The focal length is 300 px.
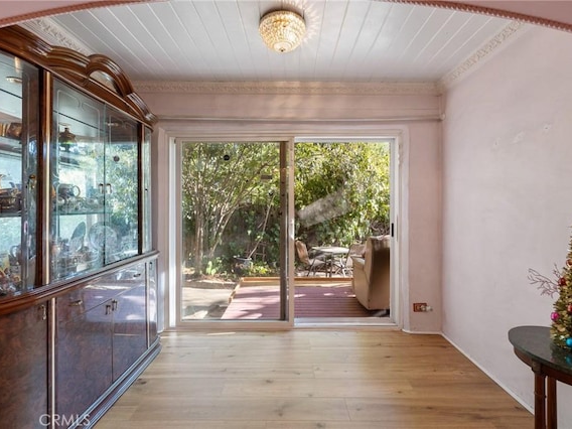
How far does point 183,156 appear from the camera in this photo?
10.3 ft

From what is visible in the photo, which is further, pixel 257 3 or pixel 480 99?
pixel 480 99

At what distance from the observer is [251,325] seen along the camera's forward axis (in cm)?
306

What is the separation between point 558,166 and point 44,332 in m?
2.76

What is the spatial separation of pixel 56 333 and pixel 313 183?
10.0ft

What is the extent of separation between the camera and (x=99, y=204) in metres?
2.09

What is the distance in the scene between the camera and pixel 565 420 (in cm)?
155

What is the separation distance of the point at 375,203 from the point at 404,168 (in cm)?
80

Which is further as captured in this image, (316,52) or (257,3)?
(316,52)

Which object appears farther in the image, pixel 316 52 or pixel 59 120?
pixel 316 52

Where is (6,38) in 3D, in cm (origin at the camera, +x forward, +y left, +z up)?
(132, 121, 76)

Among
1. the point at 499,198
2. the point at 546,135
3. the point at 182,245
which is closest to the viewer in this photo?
the point at 546,135

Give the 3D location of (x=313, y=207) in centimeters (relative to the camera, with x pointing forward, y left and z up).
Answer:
(404, -38, 9)

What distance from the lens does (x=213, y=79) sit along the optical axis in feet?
9.32

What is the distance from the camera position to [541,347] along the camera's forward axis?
1.21 metres

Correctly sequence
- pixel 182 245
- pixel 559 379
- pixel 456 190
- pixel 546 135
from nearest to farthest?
pixel 559 379 → pixel 546 135 → pixel 456 190 → pixel 182 245

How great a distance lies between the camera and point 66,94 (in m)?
1.73

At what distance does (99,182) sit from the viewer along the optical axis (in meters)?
2.10

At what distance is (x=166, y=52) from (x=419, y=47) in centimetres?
195

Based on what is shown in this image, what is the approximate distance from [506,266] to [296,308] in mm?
2284

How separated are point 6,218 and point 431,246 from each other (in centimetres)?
316

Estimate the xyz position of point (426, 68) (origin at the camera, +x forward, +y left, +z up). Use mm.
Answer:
(2613, -1241, 1283)

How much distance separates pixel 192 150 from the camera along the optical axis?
10.3ft
